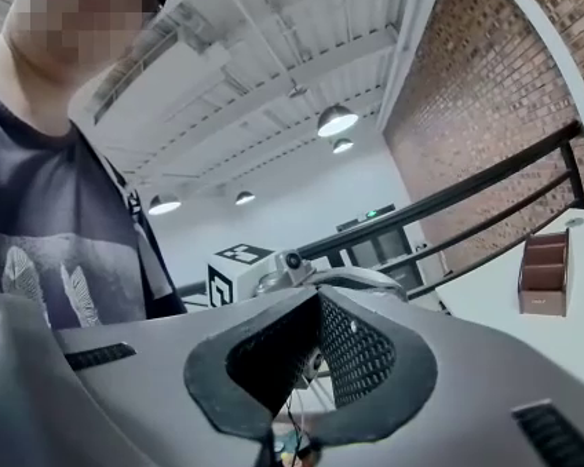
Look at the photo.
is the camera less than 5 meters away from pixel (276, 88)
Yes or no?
Yes.

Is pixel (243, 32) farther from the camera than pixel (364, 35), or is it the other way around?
Pixel (364, 35).

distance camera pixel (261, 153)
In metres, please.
4.28 meters.

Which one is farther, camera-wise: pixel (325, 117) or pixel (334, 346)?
Pixel (325, 117).

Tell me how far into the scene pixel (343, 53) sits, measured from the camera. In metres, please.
1.91 meters.

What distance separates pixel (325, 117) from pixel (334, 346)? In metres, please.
2.27 meters.

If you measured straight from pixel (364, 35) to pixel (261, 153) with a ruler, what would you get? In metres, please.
3.07 meters.

